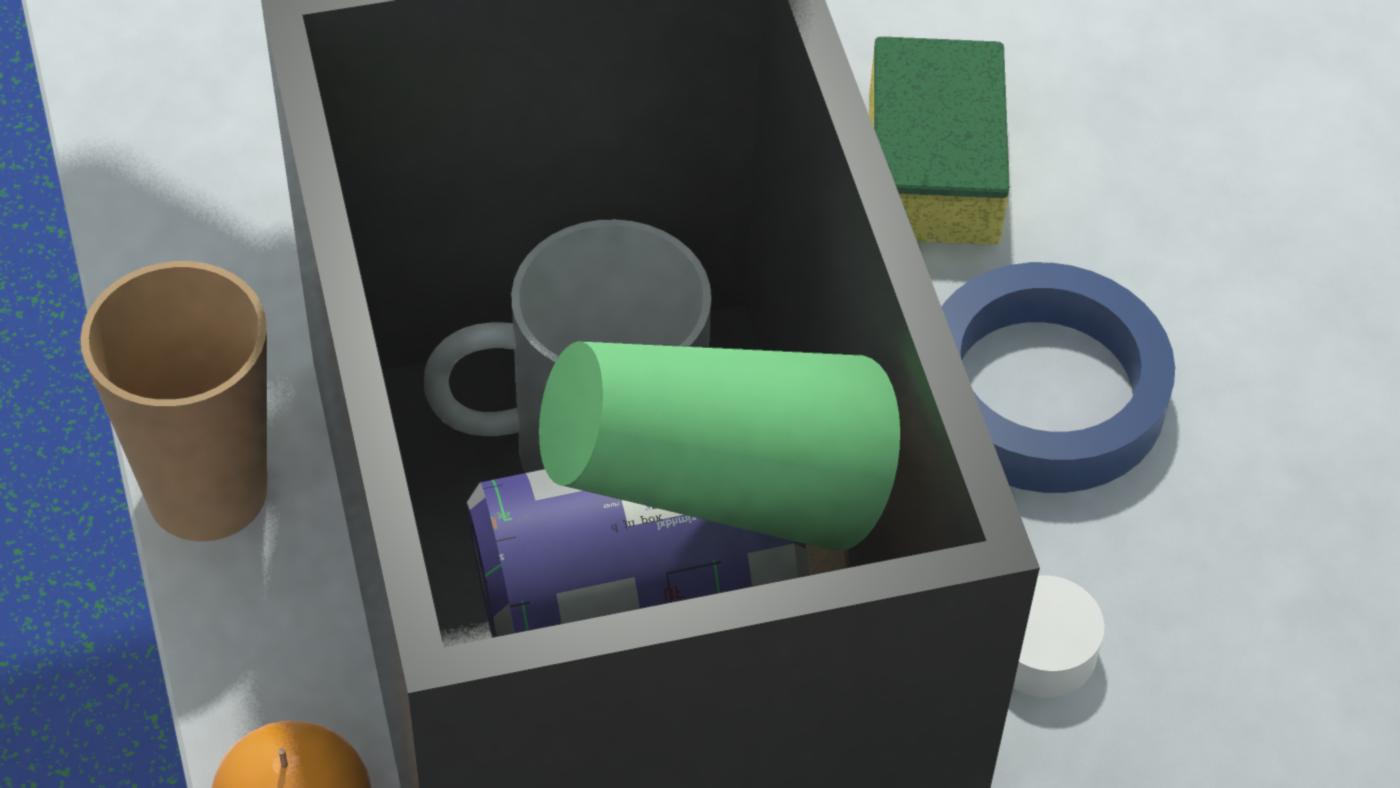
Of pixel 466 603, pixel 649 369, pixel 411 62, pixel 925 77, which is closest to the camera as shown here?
pixel 649 369

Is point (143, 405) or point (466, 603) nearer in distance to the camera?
point (143, 405)

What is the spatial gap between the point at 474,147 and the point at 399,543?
257 mm

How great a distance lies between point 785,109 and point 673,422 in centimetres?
19.5

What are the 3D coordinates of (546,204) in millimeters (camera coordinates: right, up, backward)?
(-62, 76, -1119)

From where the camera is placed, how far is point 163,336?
43.35 inches

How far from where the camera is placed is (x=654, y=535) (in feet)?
3.20

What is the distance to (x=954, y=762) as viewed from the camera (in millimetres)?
960

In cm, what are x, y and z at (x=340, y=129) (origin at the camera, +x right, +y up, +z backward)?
(-13.7, 10.0, -105.5)

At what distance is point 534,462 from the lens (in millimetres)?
1129

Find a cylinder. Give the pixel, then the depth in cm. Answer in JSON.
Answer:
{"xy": [1059, 639], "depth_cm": 108.6}

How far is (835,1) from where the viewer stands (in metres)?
1.32

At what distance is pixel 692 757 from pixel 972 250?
38.8cm

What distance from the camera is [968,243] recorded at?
1.23m

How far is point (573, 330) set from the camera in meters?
1.15

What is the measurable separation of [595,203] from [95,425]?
0.86 meters

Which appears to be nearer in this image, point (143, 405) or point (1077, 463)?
point (143, 405)

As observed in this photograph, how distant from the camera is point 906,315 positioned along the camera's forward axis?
0.93 metres
